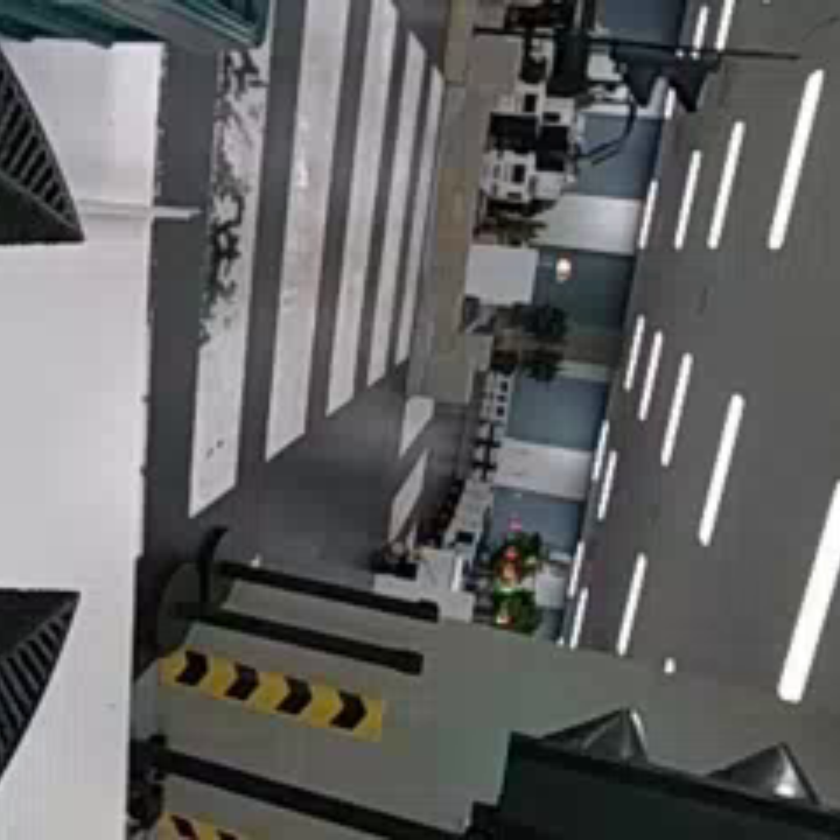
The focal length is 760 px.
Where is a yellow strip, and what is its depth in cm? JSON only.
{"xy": [348, 712], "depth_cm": 250.0}
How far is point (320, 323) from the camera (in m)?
3.82
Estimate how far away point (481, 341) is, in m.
8.48
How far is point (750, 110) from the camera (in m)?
7.21
